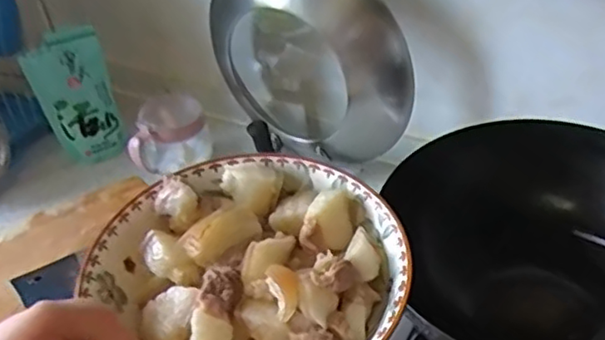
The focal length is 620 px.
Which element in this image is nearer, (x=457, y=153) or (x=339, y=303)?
(x=339, y=303)

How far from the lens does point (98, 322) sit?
0.319 meters

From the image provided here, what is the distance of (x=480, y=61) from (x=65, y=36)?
57.0 centimetres

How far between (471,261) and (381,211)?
0.308 meters

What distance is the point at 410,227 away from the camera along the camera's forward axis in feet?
1.974

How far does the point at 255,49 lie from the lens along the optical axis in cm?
99.4

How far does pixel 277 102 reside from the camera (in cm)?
105.2

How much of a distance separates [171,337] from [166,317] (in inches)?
0.47

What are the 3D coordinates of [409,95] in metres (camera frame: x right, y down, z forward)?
(0.141, -0.098, 0.808)

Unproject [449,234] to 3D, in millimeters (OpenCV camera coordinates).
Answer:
(157, 68, 643)

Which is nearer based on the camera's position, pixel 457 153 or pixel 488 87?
pixel 457 153

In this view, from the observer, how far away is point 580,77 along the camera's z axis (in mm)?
730

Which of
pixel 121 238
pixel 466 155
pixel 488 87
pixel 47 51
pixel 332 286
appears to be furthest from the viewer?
pixel 47 51

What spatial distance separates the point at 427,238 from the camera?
24.00 inches

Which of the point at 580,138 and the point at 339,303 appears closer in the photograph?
the point at 339,303

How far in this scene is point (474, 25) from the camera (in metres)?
0.772

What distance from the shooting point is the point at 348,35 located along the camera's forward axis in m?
0.834

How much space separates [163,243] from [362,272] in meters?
0.116

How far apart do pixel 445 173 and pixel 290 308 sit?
33.1 cm

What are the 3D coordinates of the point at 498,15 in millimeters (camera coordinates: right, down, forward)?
(242, -191, 746)

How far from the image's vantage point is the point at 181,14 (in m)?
1.061

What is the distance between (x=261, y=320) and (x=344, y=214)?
3.63 inches

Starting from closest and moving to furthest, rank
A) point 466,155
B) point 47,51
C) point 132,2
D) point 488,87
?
point 466,155
point 488,87
point 47,51
point 132,2
